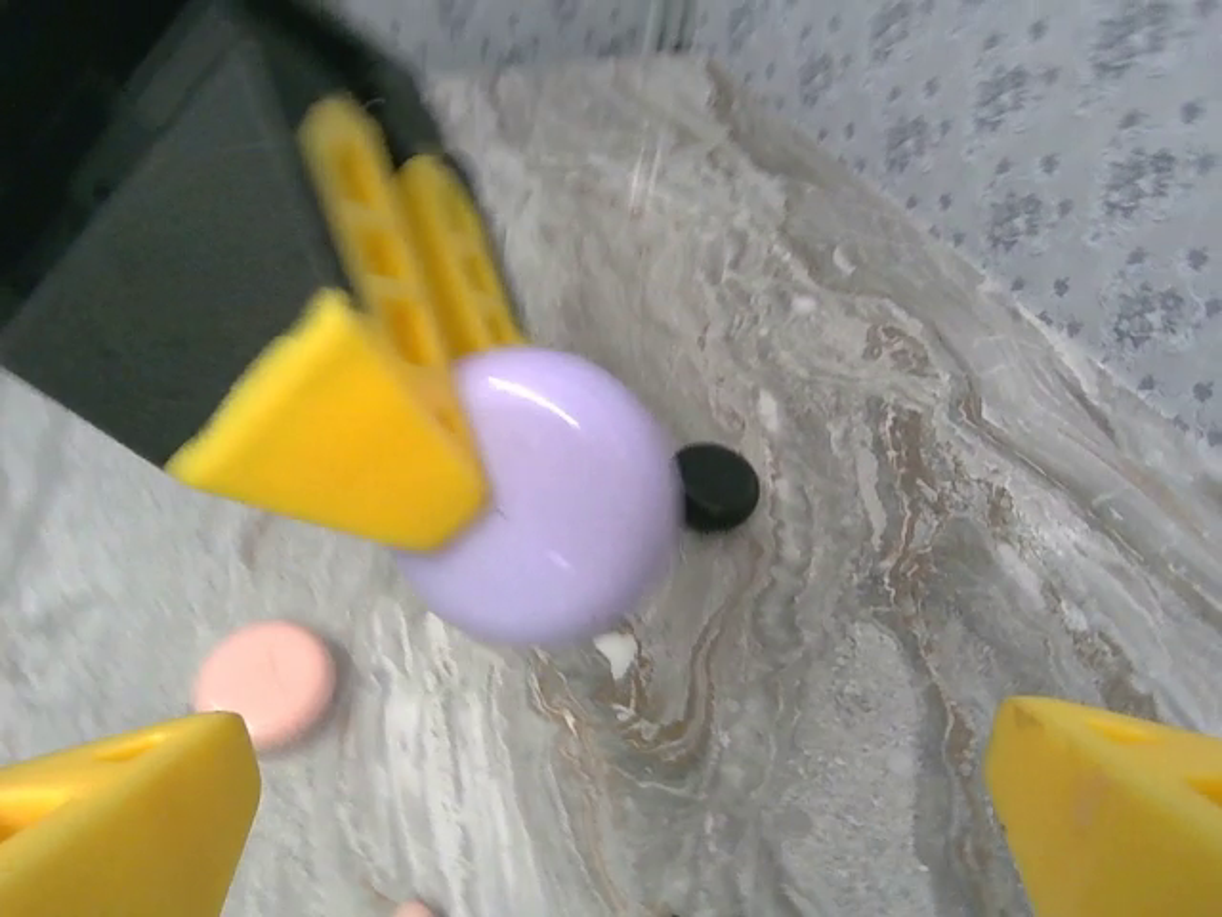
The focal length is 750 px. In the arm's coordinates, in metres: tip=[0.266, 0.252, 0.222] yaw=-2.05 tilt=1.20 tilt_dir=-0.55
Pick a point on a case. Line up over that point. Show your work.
Case: pixel (554, 501)
Where the gripper would land: below the image
Gap right in the image ≈ -0.011 m
Gap up in the image ≈ 0.038 m
Image right, in the arm's axes = (cos(yaw), sin(yaw)) = (cos(-2.05), sin(-2.05)) = (-0.461, -0.887)
Image up, in the arm's axes = (-sin(yaw), cos(yaw)) = (0.887, -0.461)
Move = gap right × image right + gap up × image up = -0.011 × (-0.461, -0.887) + 0.038 × (0.887, -0.461) = (0.039, -0.008) m
Goal = tip + move = (0.266, 0.252) + (0.039, -0.008) = (0.305, 0.244) m
Length of the move = √(0.039² + (-0.008)²) = 0.040 m
Lined up before moving (within 0.02 m)? 0.040 ≥ 0.02, so no
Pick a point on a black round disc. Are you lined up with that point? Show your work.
Black round disc: pixel (716, 486)
Where the gripper would land: below the image
Gap right in the image ≈ 0.081 m
Gap up in the image ≈ 0.200 m
Image right, in the arm's axes = (cos(yaw), sin(yaw)) = (cos(-2.05), sin(-2.05)) = (-0.461, -0.887)
Image up, in the arm's axes = (-sin(yaw), cos(yaw)) = (0.887, -0.461)
Move = gap right × image right + gap up × image up = 0.081 × (-0.461, -0.887) + 0.200 × (0.887, -0.461) = (0.140, -0.164) m
Goal = tip + move = (0.266, 0.252) + (0.140, -0.164) = (0.406, 0.088) m
Length of the move = √(0.140² + (-0.164)²) = 0.216 m
Lined up (within 0.02 m)? 0.216 ≥ 0.02, so no
